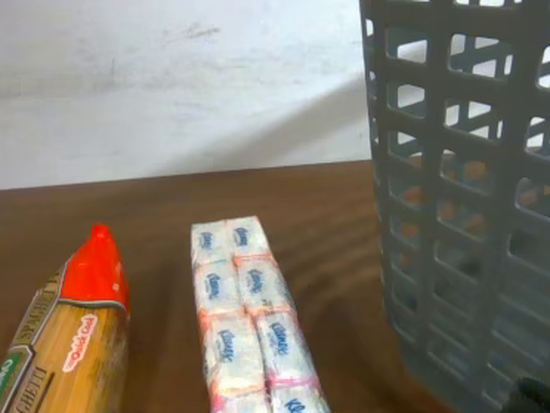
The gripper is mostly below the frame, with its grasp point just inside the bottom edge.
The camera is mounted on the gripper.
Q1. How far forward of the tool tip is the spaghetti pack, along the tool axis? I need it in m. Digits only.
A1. 0.145

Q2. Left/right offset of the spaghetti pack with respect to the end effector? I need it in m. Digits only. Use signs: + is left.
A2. 0.120

